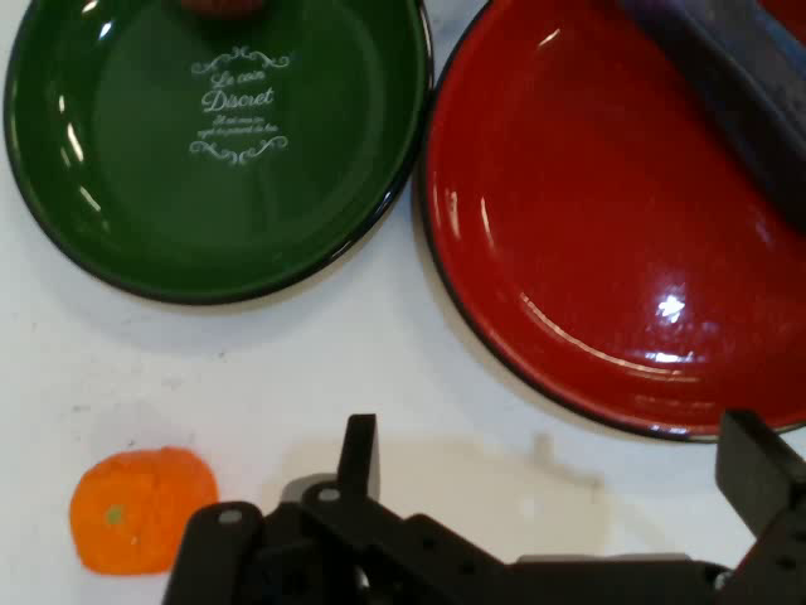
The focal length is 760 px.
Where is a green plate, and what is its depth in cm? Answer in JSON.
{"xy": [203, 160], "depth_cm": 41.6}
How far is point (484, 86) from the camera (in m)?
0.383
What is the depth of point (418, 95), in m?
0.376
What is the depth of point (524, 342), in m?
0.350
